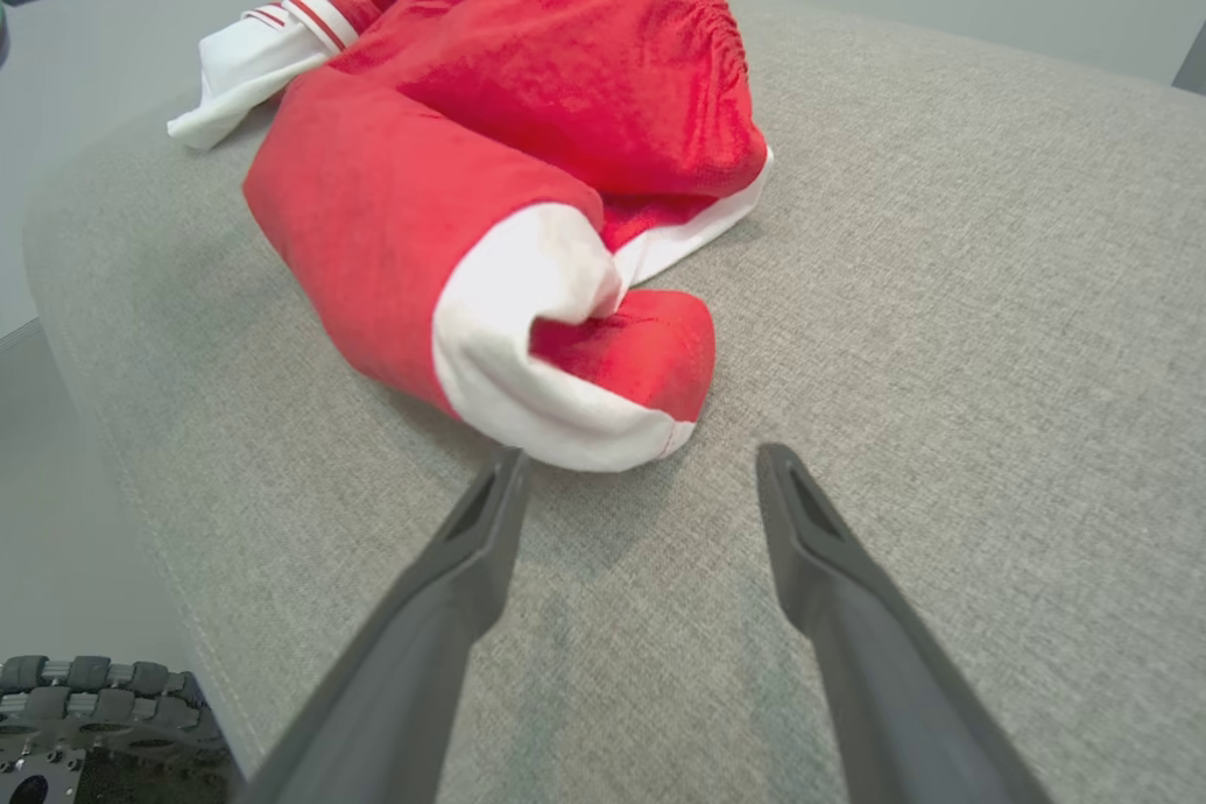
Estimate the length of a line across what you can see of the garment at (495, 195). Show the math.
Physical span ≈ 14.2 cm
Edge pixels: (269, 135), (696, 249)
Apparent span = sqrt((696 - 269)^2 + (249 - 135)^2) = 442 px
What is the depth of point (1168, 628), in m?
0.111
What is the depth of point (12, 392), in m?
0.708
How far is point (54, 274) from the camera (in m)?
0.305
